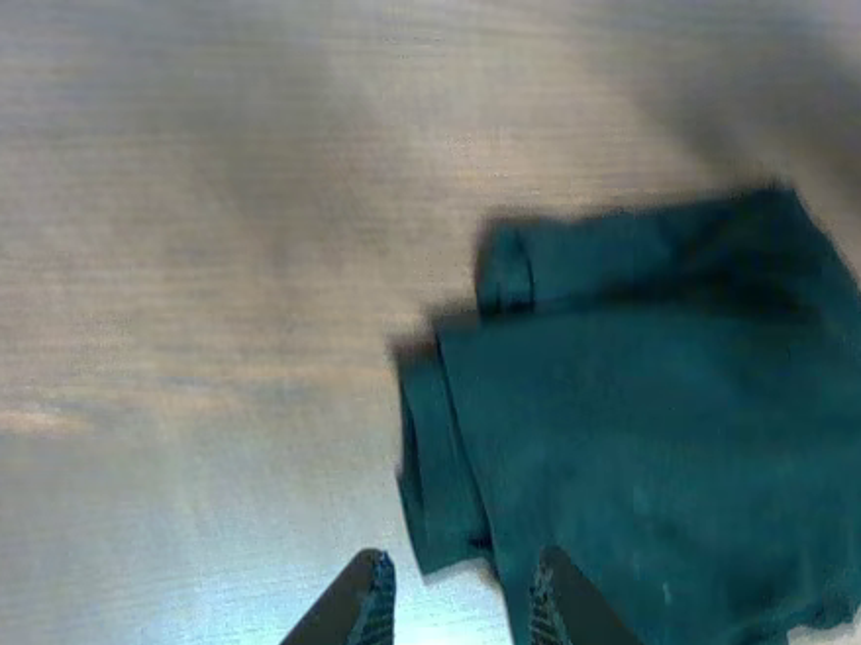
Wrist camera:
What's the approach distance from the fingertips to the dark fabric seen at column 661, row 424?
21.1 centimetres

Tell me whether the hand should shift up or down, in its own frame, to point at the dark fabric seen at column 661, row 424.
down

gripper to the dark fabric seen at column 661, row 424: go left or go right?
right

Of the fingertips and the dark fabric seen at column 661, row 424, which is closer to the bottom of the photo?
the fingertips

